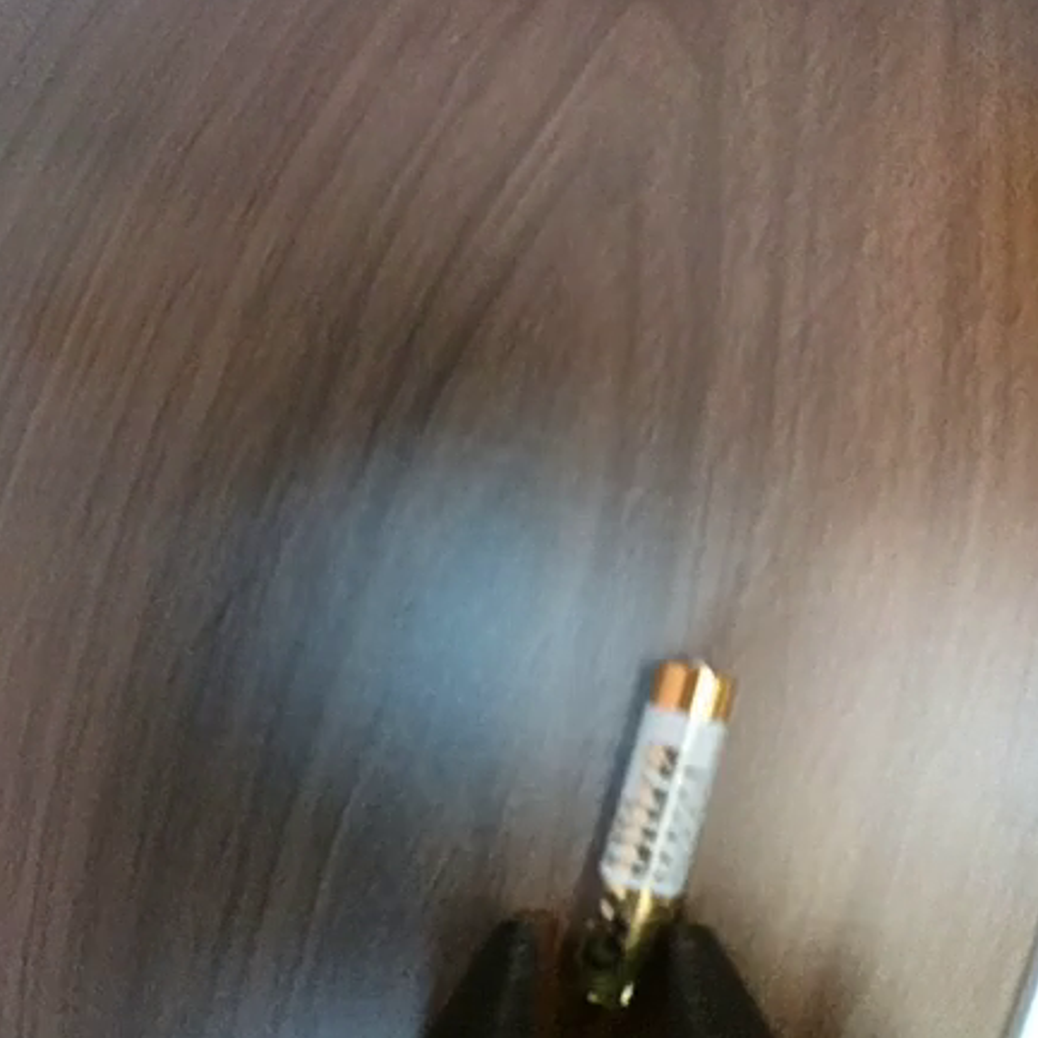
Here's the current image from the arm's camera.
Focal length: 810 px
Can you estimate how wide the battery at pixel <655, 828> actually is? 0.010 meters
